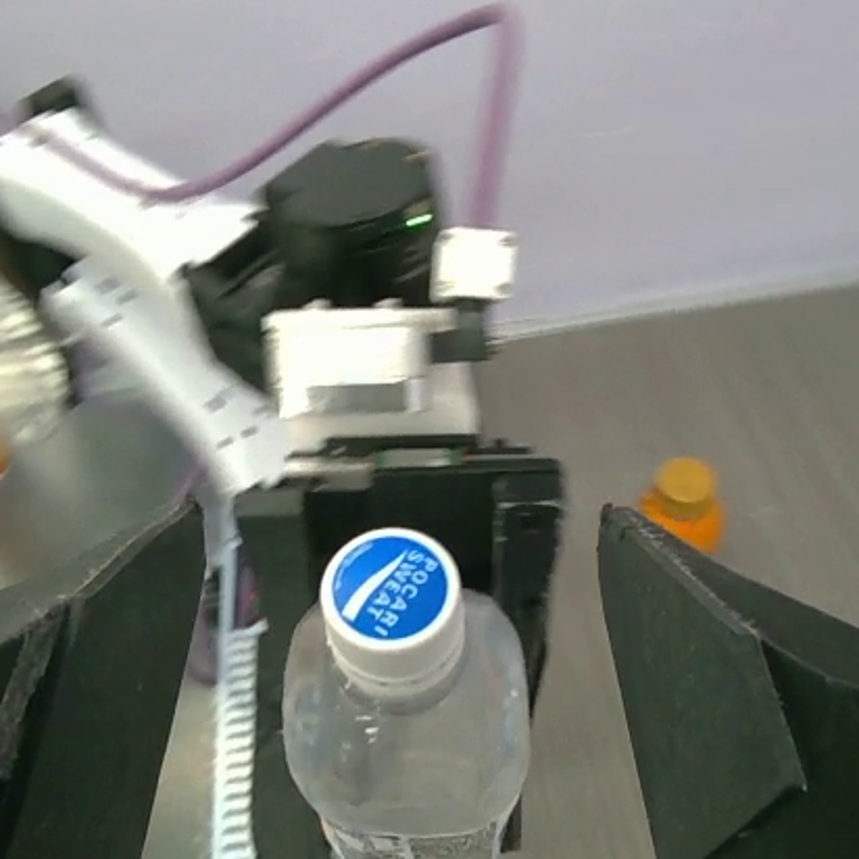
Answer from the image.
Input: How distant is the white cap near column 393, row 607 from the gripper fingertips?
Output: 2.5 centimeters
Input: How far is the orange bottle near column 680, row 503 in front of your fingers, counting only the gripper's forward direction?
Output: 23.2 centimeters
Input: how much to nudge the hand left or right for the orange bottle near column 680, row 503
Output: Right: 18.5 centimeters
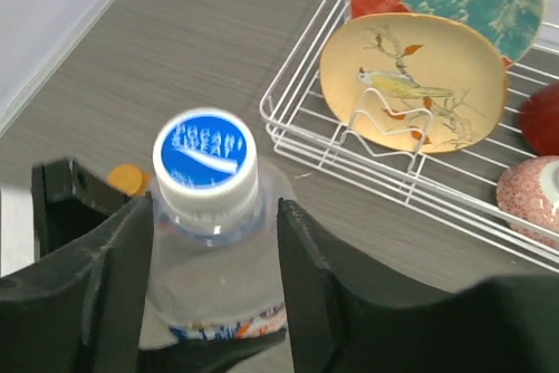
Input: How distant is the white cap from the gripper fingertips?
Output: 3.5 centimeters
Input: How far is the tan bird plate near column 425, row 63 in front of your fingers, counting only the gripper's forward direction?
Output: 29.0 centimeters
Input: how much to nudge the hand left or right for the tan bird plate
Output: Right: 21.6 centimeters
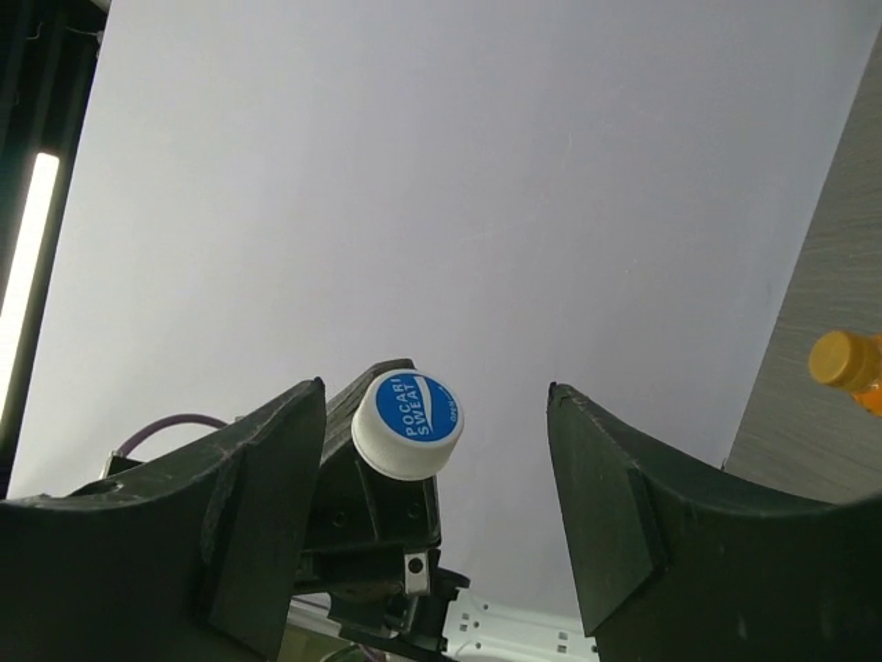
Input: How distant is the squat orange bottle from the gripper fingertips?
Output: 34.4 centimeters
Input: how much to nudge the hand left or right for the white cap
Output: Left: 0.6 centimeters
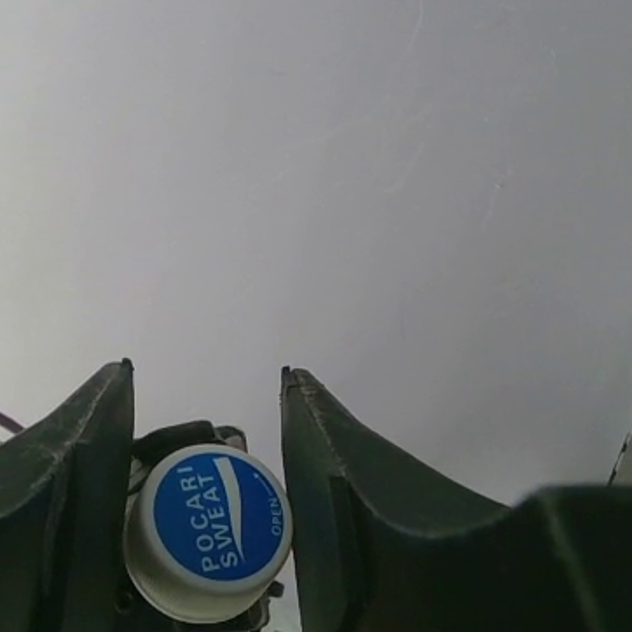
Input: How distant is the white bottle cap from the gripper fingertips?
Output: 3.7 centimeters
